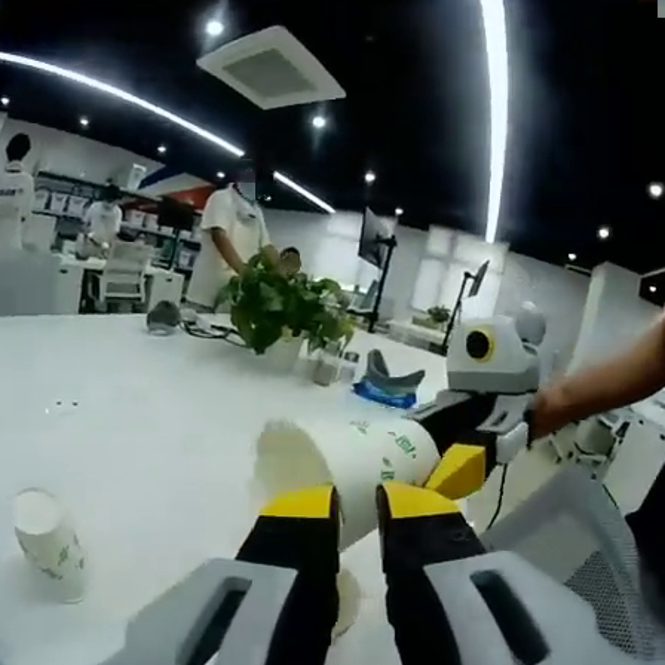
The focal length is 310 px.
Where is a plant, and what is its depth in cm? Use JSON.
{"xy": [273, 303], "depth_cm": 74.6}
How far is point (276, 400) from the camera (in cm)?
67.1
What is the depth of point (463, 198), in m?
4.448
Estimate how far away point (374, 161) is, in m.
4.029
